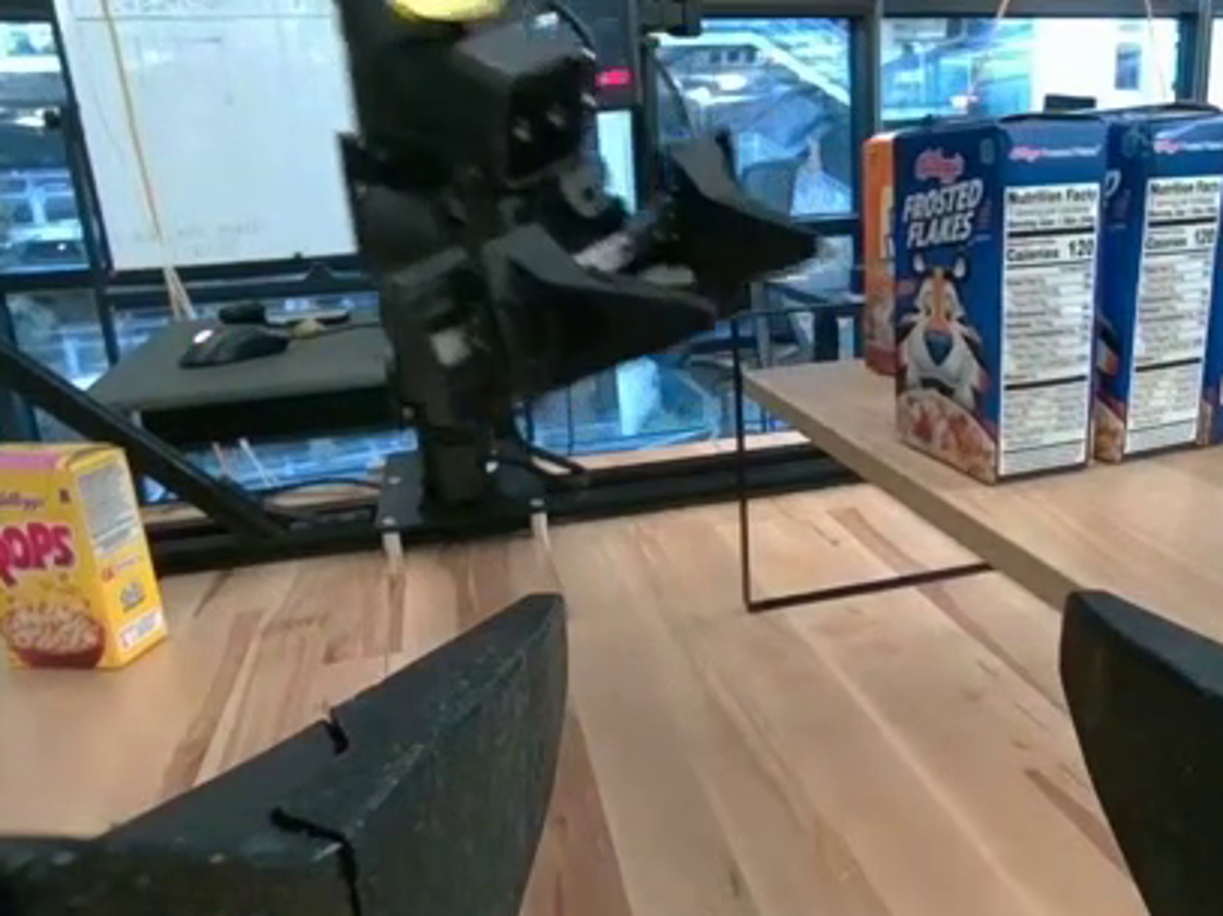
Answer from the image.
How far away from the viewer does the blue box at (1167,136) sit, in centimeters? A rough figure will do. Roughly 33 centimeters from the viewpoint.
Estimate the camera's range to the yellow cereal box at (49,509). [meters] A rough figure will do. It's about 0.52 meters away.
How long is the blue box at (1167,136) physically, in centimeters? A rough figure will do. Estimated 12 centimeters.
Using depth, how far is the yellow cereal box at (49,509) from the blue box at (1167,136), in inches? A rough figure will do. Close to 22 inches.
